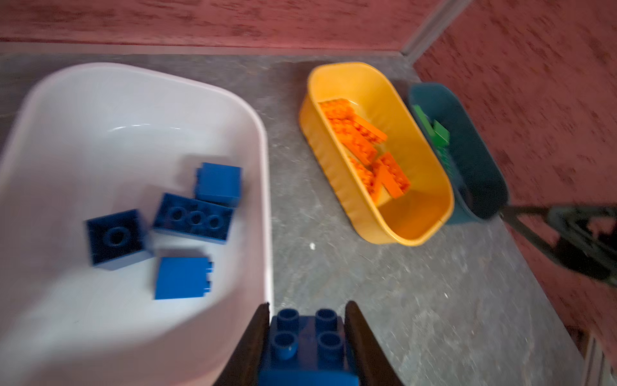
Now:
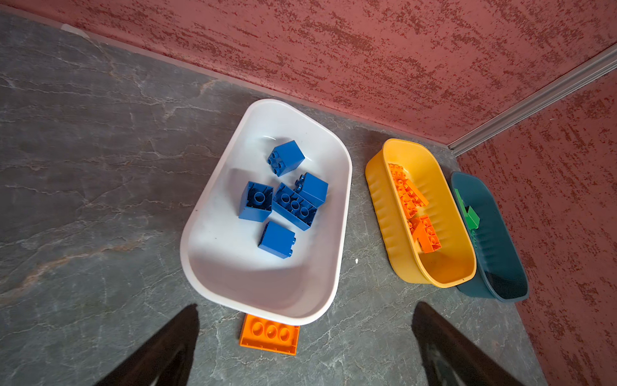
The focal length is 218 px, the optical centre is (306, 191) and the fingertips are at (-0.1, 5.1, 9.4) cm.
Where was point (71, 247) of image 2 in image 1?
out of view
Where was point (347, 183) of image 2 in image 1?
[260, 159]
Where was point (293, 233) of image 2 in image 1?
[208, 256]
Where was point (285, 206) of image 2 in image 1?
[178, 227]
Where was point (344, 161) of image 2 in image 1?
[253, 126]
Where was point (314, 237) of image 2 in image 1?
[243, 246]
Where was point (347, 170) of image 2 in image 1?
[259, 138]
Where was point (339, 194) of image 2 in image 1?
[256, 177]
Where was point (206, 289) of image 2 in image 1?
out of view
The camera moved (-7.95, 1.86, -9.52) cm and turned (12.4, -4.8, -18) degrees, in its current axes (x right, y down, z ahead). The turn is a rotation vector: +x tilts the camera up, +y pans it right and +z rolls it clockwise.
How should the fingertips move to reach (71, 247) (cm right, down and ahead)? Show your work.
Match in image 1: out of view, so can't triangulate
Estimated depth: about 20.0 cm
Right of the camera: about -21.7 cm
Down from the camera: about 4.8 cm
From the fingertips = (right, down, depth) - fingertips = (-21.7, 4.8, 20.0) - (-0.1, 5.1, 9.4) = (-21.6, -0.3, 10.6) cm
Would the fingertips close on that exact spot? no
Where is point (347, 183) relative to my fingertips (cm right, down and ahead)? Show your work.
Match in image 1: (260, 159)
Lens distortion: small
With the camera's turn undone = (260, 159) rotated by (-12.4, 4.8, 18) degrees = (284, 196)
Shift in x = 284 - 347 = -63 px
Pixels from centre = 284 - 306 = -22 px
Depth = (focal length * move right - pixels from centre * move ahead) / shift = (218 * (-7.95) - (-22) * (-9.52)) / (-63) = (-1733.1 - 209.44) / (-63) = -1942.54 / (-63) = 30.8 cm
Right of the camera = (x - centre x) * depth / focal length = (347 - 306) * 30.8 / 218 = 5.8 cm
Down from the camera = (y - centre y) * depth / focal length = (183 - 191) * 30.8 / 218 = -1.1 cm
From the fingertips = (right, down, depth) - fingertips = (5.8, -1.1, 30.8) - (-0.1, 5.1, 9.4) = (5.9, -6.2, 21.4) cm
Would the fingertips close on that exact spot? no
